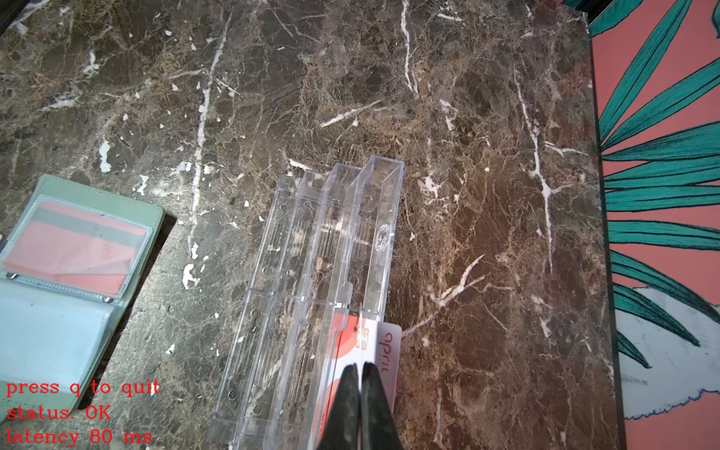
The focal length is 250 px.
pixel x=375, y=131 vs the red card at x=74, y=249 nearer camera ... The red card at x=74, y=249
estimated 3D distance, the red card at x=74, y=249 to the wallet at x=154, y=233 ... 58 mm
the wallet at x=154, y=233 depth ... 222 mm
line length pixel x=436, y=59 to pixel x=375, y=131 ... 150 mm
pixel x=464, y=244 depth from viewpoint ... 286 mm
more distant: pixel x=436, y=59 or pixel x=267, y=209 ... Pixel x=436, y=59
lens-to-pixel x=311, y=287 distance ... 244 mm
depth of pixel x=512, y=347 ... 266 mm
